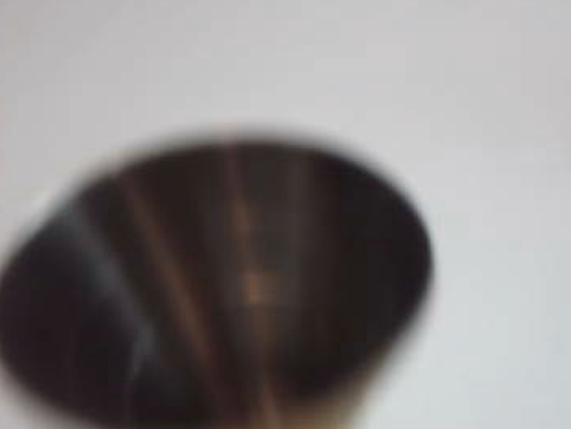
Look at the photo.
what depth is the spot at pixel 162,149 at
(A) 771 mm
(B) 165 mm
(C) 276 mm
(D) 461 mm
(C)
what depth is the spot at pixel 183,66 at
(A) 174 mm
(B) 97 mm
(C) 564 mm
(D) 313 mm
(D)
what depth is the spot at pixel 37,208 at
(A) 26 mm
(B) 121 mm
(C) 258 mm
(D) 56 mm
(C)
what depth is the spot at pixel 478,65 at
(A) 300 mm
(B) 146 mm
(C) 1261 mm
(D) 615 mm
(A)
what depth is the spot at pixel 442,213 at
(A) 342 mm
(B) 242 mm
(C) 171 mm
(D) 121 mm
(B)
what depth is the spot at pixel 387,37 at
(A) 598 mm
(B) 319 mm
(B)
